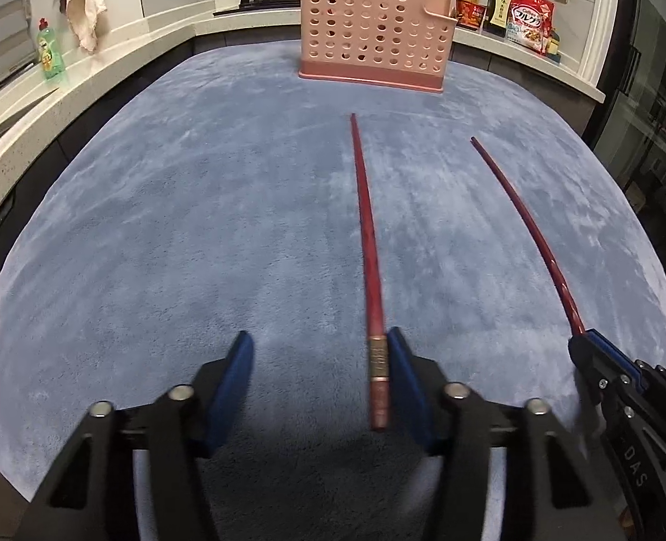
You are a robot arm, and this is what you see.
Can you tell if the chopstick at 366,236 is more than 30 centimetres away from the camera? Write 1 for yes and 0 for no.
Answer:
0
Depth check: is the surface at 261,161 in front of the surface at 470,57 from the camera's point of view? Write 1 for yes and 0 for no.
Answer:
1
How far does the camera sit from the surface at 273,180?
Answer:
Around 17.8 centimetres
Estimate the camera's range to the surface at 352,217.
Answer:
Around 16.3 centimetres
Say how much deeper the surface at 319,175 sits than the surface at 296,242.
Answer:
Around 3.2 centimetres
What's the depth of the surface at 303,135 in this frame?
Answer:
Around 21.2 centimetres
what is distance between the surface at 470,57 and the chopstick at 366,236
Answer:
Around 77.8 centimetres
